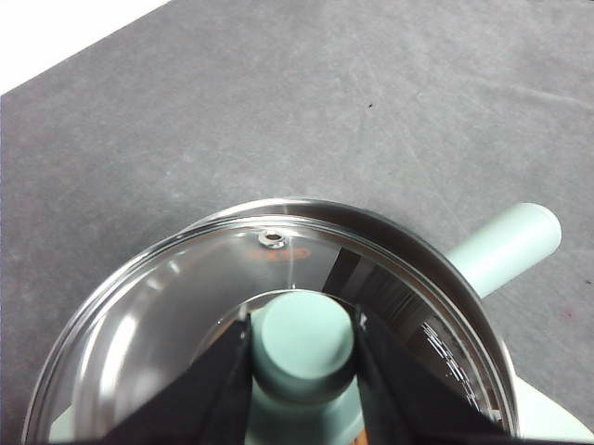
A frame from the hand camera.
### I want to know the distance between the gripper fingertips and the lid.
Approx. 0.071m.

